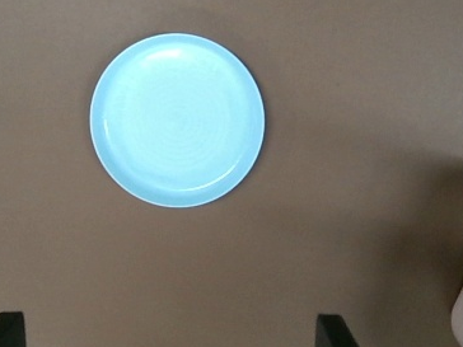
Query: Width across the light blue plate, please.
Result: Roughly 18.5 cm
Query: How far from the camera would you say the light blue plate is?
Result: Roughly 53.4 cm
